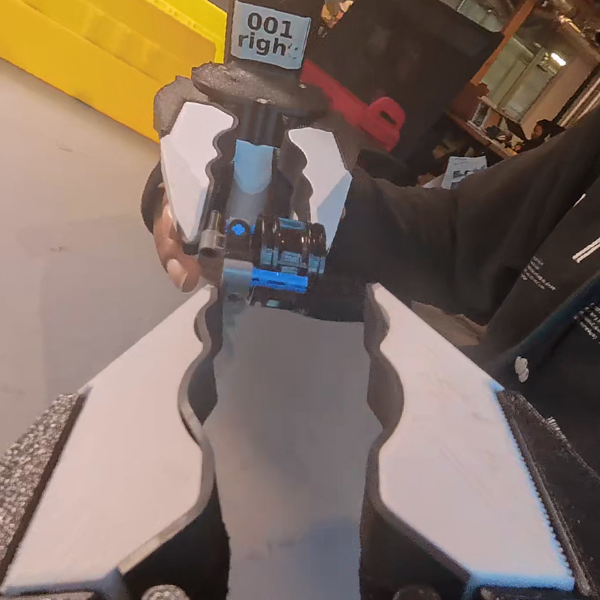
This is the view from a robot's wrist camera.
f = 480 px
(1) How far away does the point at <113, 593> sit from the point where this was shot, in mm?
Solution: About 59 millimeters from the camera.
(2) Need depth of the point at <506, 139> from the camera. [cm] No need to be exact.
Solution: Its depth is about 396 centimeters.
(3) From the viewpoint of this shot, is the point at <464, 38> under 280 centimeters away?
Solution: Yes.
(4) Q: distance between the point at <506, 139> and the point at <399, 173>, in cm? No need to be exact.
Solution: approx 335 centimeters
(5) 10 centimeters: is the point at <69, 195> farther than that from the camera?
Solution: Yes.
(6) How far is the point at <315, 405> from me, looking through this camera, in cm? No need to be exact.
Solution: 28 centimeters.
